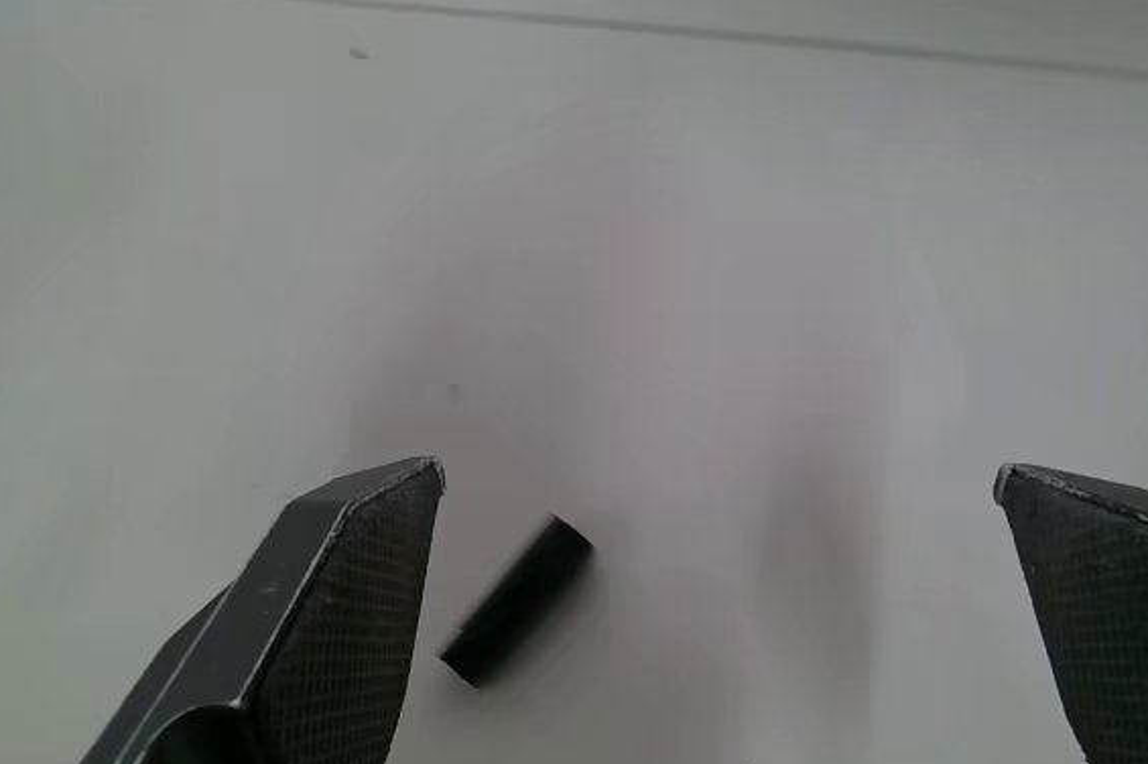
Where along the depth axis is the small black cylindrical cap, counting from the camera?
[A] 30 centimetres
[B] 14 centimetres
B
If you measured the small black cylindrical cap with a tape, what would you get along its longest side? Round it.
3 centimetres
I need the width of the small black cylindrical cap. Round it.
1 centimetre
